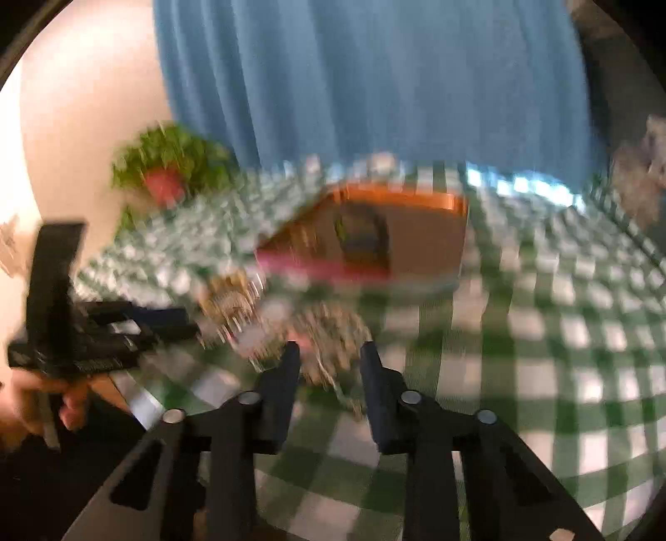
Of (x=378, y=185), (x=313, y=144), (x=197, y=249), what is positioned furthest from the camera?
(x=313, y=144)

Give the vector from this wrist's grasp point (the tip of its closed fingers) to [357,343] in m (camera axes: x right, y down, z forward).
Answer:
(0.018, 0.008, 0.057)

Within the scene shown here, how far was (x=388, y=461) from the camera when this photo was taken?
0.118 metres

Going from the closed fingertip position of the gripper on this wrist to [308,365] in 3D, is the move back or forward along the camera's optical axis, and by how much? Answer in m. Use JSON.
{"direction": "forward", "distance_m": 0.049}

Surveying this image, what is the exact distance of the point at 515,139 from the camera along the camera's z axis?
354mm

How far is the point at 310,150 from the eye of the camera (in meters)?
0.649

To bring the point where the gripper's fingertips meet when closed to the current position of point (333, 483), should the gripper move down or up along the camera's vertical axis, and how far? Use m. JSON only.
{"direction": "down", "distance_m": 0.076}

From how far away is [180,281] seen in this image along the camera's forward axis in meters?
0.304

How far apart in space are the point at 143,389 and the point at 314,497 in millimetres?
180

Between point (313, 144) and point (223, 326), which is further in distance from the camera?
point (313, 144)

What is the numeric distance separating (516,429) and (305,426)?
13.5cm

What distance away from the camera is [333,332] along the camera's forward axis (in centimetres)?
19.9

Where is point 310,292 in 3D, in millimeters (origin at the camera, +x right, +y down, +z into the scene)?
(-20, 9, 246)

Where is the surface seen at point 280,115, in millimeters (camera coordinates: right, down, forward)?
(-140, -461, 590)

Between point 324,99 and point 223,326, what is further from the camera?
point 324,99

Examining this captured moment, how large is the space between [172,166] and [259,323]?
66.0 cm

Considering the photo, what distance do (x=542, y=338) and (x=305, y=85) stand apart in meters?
0.697

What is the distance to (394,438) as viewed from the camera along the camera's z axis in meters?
0.063

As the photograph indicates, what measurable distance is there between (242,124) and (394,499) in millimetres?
839

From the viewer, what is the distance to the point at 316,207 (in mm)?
416

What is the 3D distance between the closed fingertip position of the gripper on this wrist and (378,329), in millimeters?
76

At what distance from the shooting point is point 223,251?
343 millimetres

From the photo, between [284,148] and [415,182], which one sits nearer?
[415,182]

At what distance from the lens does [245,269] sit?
29.6 cm

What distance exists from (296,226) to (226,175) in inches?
18.10

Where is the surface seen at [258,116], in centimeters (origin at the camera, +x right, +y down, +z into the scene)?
(-19.9, -45.5, 57.4)

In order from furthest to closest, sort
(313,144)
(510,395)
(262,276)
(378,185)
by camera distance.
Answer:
1. (313,144)
2. (378,185)
3. (262,276)
4. (510,395)
